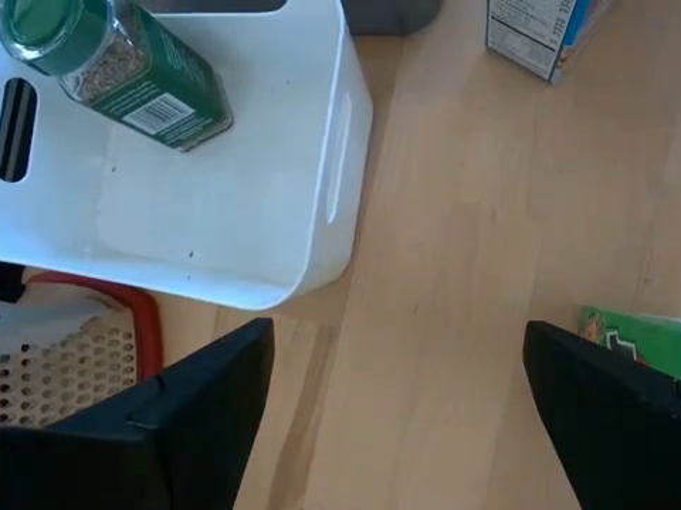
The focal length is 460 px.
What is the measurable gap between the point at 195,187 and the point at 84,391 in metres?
0.134

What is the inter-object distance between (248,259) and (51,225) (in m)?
0.120

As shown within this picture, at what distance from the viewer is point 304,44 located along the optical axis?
0.228m

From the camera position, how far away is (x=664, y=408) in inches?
2.47

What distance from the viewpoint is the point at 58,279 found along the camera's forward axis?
0.303m

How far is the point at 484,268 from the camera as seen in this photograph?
0.779ft

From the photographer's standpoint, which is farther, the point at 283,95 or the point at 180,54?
the point at 283,95

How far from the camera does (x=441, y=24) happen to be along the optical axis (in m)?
0.251

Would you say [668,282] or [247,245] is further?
[247,245]

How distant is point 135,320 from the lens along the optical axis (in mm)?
287

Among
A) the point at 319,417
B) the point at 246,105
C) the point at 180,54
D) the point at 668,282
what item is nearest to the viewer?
the point at 668,282

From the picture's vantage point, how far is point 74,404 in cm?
25.9

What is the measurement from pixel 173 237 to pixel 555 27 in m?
0.234

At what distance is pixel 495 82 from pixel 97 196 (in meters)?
0.256

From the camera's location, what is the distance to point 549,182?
0.756 feet

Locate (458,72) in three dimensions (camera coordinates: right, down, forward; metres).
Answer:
(0.064, -0.099, 0.247)

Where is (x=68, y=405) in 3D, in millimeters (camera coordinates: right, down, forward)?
(-151, 84, 257)

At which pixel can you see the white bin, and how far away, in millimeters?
[180,184], 292 millimeters

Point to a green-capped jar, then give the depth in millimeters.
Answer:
[109,64], 202 millimeters
